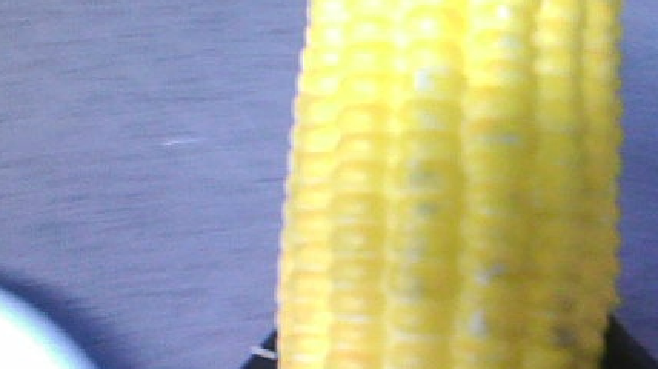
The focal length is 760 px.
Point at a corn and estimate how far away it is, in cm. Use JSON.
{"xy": [448, 243], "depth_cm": 8.4}
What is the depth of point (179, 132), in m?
0.269
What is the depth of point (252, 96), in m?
0.272
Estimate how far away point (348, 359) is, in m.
0.084
